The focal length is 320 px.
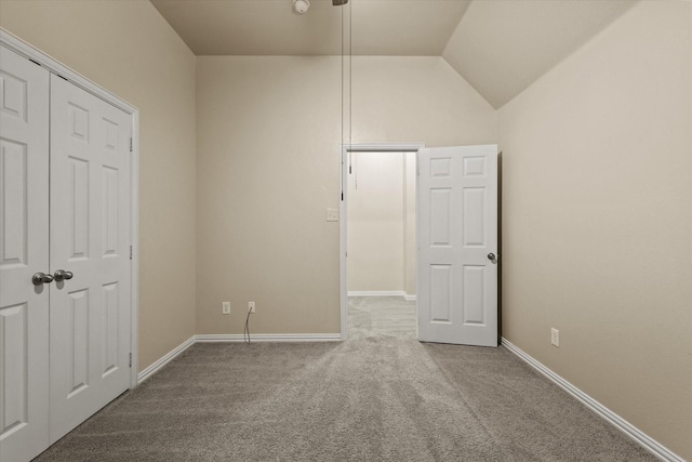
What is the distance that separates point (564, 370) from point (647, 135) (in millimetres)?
1627

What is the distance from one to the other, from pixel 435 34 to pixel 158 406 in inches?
146

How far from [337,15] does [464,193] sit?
1965 mm

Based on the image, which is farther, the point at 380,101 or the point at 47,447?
the point at 380,101

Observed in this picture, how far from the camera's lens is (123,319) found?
7.28 feet

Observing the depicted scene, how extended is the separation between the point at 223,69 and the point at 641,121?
3.44 meters

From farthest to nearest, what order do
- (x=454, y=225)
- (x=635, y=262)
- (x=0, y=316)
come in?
(x=454, y=225), (x=635, y=262), (x=0, y=316)

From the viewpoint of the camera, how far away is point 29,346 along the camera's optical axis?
155 cm

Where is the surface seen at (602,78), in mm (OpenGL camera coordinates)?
(1581, 939, -1974)

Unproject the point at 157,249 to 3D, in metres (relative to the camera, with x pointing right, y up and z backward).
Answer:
(-1.55, -0.15, -2.63)

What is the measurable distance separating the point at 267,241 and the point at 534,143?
8.60 feet

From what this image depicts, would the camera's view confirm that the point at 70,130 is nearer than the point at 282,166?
Yes

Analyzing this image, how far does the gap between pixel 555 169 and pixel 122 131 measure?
10.4 ft

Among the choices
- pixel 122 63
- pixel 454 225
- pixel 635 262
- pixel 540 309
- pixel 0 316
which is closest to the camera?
pixel 0 316

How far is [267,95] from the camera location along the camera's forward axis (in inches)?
130

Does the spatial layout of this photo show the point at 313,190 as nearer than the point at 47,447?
No

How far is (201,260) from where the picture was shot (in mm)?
3299

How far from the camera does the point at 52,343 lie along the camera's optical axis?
1675 mm

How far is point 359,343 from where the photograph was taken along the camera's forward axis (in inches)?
128

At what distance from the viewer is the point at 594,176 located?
6.77 feet

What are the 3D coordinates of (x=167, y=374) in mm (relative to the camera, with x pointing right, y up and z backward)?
(-1415, -1137, -2535)

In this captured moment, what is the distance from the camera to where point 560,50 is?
2.28 meters

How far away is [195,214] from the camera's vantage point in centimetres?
328
